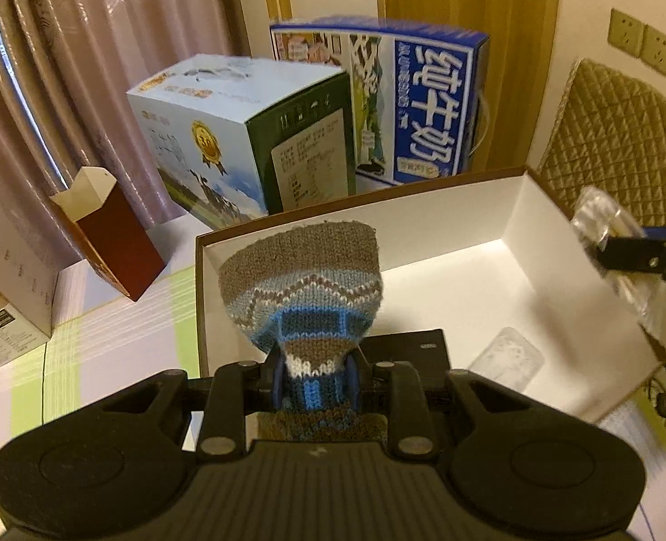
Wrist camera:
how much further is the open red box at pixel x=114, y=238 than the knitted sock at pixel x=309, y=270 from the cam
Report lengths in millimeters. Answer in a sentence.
Depth difference is 171 millimeters.
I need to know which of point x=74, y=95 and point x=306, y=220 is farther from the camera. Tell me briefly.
Point x=74, y=95, by depth.
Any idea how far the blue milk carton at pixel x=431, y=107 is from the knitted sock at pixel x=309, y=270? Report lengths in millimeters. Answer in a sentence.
It's about 299 millimeters.
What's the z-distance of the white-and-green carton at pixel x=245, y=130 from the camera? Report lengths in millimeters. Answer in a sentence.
The camera is 229 millimeters from the white-and-green carton at pixel x=245, y=130.
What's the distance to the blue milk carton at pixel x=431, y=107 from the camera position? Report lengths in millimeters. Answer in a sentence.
I'd say 343 millimeters.
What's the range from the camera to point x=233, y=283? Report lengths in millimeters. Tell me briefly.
155 millimeters from the camera.
